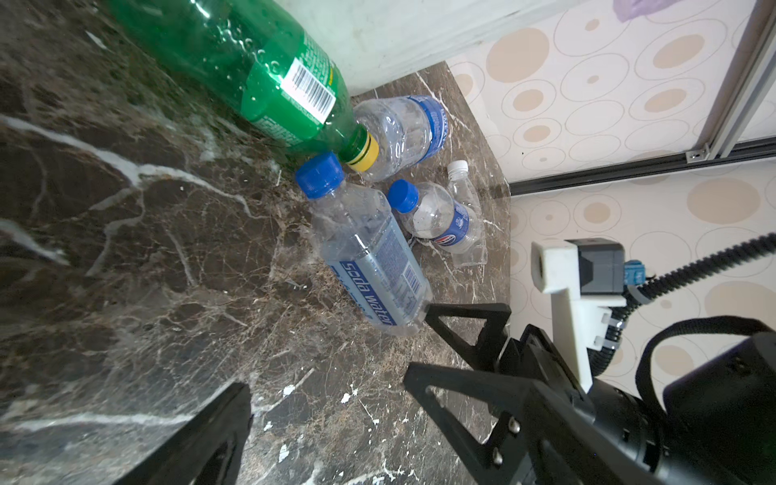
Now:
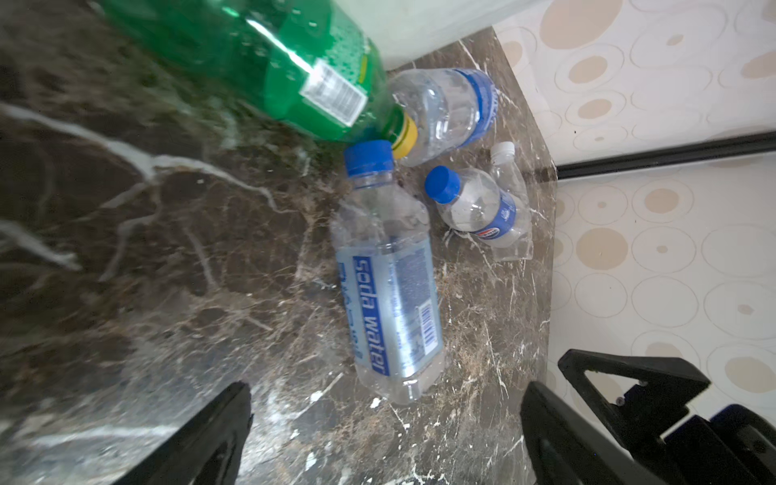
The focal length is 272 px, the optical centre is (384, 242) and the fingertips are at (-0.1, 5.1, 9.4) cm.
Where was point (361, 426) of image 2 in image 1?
[332, 420]
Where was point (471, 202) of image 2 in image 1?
[429, 212]
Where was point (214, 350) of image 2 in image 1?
[192, 343]
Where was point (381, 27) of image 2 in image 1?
[345, 61]
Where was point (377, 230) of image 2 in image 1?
[343, 235]
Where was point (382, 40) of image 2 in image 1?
[346, 72]
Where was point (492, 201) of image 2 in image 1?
[447, 211]
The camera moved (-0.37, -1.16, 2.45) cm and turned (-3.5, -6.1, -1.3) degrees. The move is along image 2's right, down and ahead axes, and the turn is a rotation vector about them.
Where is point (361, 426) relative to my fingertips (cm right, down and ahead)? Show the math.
In image 1: (332, 420)
Lens distortion: small
Without the rotation = (332, 420) rotated by (3.5, 6.1, 1.3) degrees = (359, 394)
Parallax in y = 394 - 426 = -32 px
Pixels from centre = 394 - 242 = 152 px
Depth = (focal length · move down - pixels from centre · move ahead) / parallax = (272 · (-1.16) - 152 · 2.45) / (-32) = (-315.52 - 372.4) / (-32) = -687.92 / (-32) = 21.5 cm
Right of the camera ≈ -1.9 cm
Down from the camera ≈ 13.6 cm
Offset = (right, down, depth) - fingertips = (-1.9, 13.6, 21.5) - (-0.1, 5.1, 9.4) = (-1.8, 8.5, 12.1) cm
Is that point where the fingertips would close? no
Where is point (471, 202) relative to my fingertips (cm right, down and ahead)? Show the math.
In image 1: (429, 212)
Lens distortion: small, but non-square pixels can throw off triangulation
Depth by eye ≈ 26.4 cm
Right of the camera ≈ 8.4 cm
Down from the camera ≈ -3.6 cm
Offset = (right, down, depth) - fingertips = (8.4, -3.6, 26.4) - (-0.1, 5.1, 9.4) = (8.5, -8.7, 17.0) cm
Is that point where the fingertips would close? no
